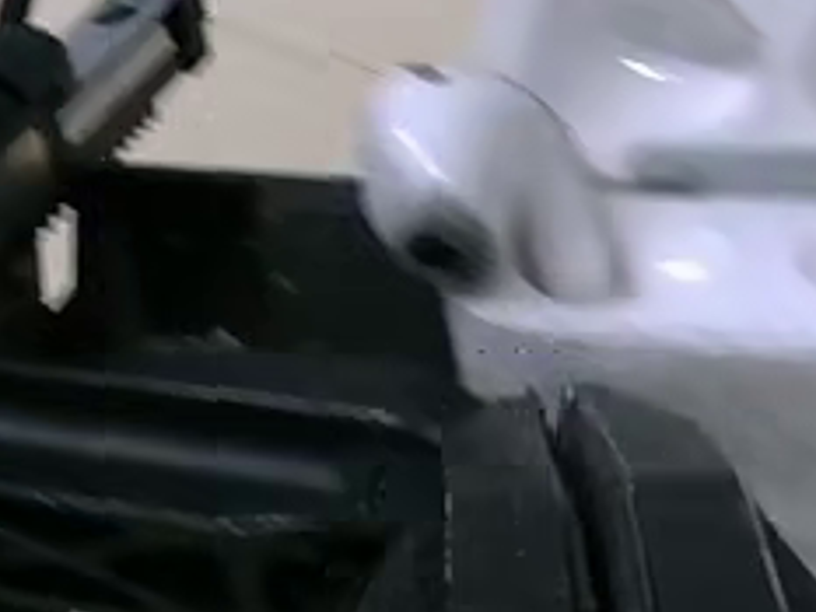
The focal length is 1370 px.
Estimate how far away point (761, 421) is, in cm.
10.3
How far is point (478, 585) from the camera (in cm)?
7.1
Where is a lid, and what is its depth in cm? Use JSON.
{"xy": [803, 54], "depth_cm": 11.9}
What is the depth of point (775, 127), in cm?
11.9
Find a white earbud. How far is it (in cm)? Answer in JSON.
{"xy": [485, 194], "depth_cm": 10.3}
